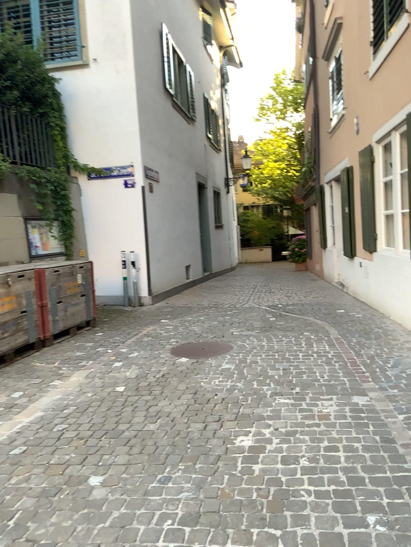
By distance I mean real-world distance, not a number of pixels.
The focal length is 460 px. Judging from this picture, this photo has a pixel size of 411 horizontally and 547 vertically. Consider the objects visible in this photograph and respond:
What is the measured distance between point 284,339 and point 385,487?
2900mm

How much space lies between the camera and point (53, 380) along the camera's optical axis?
4109 mm

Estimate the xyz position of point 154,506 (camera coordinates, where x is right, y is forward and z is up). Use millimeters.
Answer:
(-229, 2072, -1089)

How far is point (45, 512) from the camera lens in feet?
6.97

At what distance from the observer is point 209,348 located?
480 centimetres

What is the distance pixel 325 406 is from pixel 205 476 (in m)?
1.08

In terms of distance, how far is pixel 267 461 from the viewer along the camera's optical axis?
2.36 metres

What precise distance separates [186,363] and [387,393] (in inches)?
74.5

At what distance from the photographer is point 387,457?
7.56 ft

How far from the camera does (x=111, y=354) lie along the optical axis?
4.85m

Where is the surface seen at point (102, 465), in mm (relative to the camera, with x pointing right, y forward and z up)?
(-557, 2494, -1088)

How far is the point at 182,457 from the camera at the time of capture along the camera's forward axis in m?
2.50

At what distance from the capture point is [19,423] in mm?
3227

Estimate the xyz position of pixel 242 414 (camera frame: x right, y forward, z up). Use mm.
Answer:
(247, 3008, -973)

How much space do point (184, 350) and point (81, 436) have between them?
1.95m

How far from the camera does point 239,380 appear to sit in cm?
372
